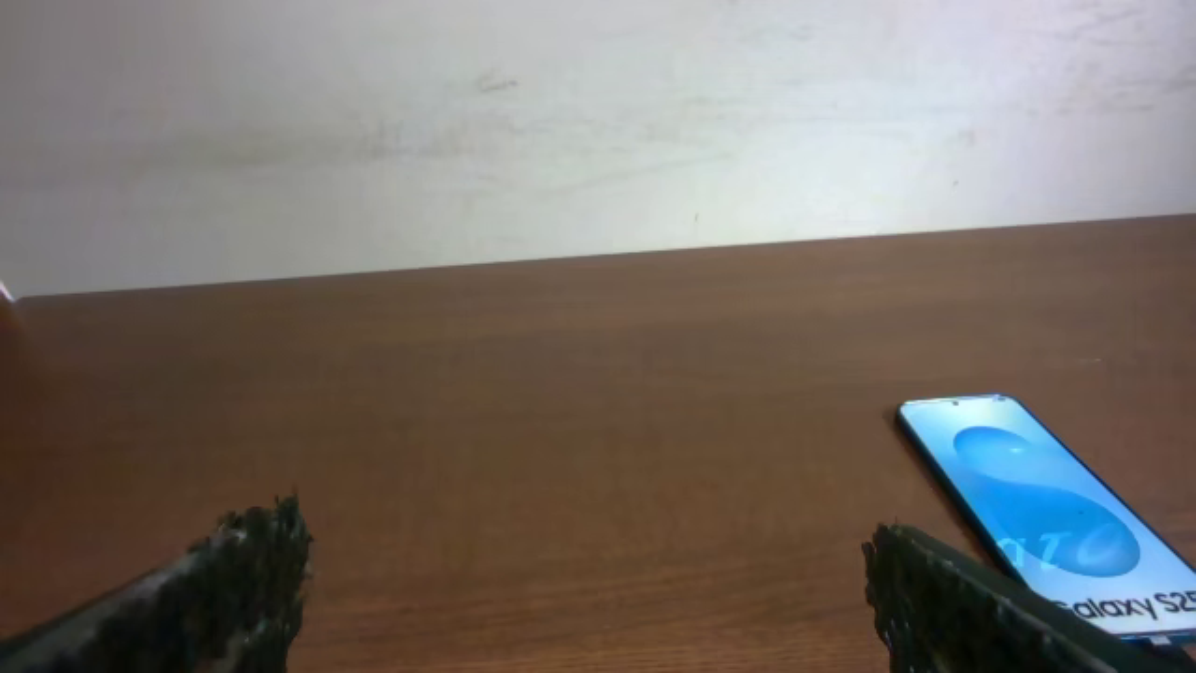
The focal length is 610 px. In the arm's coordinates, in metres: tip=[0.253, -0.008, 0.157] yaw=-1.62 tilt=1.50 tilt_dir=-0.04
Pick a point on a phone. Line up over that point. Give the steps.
Phone: at (1069, 541)
Spot straight below the gripper: below the picture
Error right in the picture ≈ 0.214 m
Error up in the picture ≈ 0.135 m
Picture right, in the arm's axes = (cos(yaw), sin(yaw)) = (cos(-1.62), sin(-1.62)) = (-0.049, -0.999)
Picture up, in the arm's axes = (-sin(yaw), cos(yaw)) = (0.999, -0.049)
Move = error right · picture right + error up · picture up = 0.214 · (-0.049, -0.999) + 0.135 · (0.999, -0.049) = (0.124, -0.220) m
Target = tip + move = (0.253, -0.008) + (0.124, -0.220) = (0.377, -0.228) m
Length of the move = √(0.124² + (-0.220)²) = 0.253 m
Lined up before the move (within 0.02 m)? 0.253 ≥ 0.02, so no
